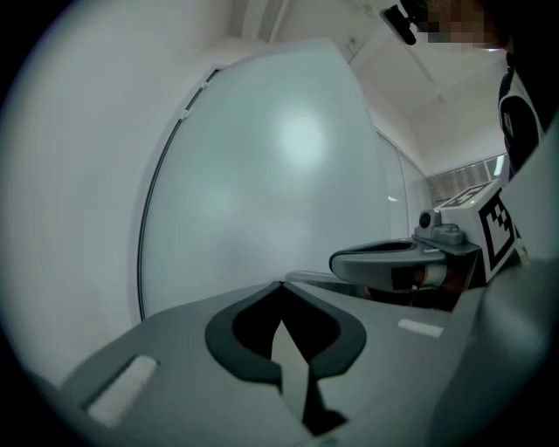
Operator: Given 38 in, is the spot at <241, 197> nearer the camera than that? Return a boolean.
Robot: true
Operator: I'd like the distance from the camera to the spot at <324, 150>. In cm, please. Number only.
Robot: 77.7
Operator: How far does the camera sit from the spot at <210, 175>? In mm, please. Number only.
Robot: 582
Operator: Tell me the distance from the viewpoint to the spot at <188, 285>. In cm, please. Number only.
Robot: 50.5
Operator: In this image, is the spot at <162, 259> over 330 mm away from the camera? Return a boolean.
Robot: true
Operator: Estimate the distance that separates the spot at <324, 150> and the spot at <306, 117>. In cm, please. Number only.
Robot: 28.6
